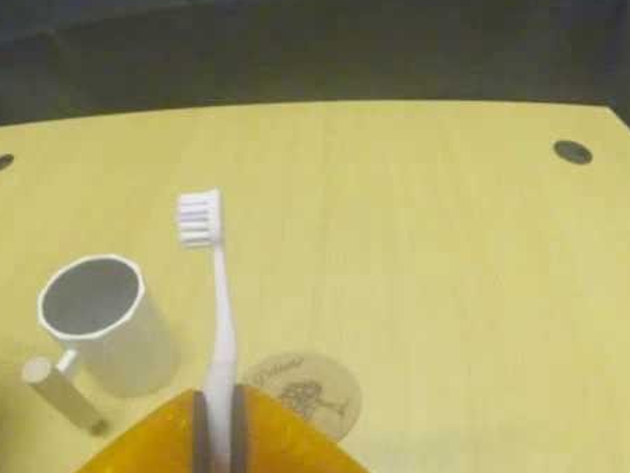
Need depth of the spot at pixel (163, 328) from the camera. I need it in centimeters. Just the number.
30.4
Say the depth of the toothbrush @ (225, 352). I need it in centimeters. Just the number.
16.1
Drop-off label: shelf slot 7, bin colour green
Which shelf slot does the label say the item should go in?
Slot 7
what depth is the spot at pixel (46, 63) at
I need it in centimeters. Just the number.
68.7
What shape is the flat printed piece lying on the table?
Round, like a disc
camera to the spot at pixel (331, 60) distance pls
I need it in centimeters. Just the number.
63.3
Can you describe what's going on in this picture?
An orange gripper is holding a toothbrush upright over a pale yellow wooden-looking table. A mug sits to the left with a short cylindrical peg beside it, and a round printed disc lies near the gripper. Behind the table is a dark backdrop.
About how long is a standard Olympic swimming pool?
An Olympic swimming pool is 50 metres long.
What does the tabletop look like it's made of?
Wood or wood-look laminate
